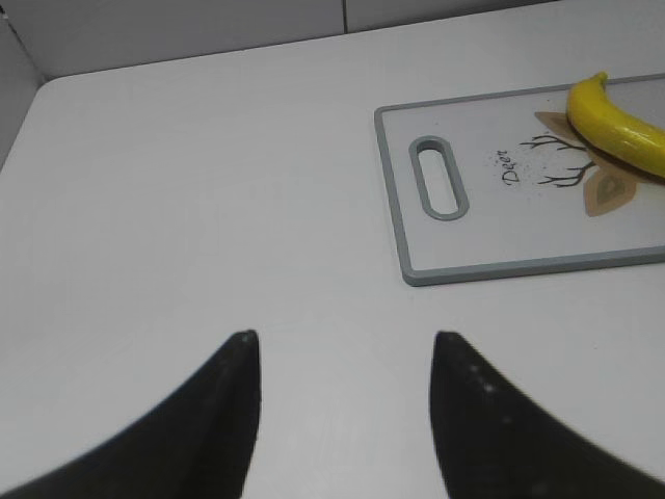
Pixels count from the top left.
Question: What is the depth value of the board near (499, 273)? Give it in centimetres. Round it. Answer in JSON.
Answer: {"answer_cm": 40}

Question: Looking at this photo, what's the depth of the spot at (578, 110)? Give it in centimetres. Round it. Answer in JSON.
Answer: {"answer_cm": 48}

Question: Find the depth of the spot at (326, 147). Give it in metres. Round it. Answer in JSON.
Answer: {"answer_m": 0.53}

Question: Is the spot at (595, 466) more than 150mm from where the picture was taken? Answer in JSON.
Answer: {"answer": false}

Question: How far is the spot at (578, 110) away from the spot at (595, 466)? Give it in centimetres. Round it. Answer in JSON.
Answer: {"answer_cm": 48}

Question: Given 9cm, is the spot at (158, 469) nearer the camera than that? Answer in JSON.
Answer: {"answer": true}

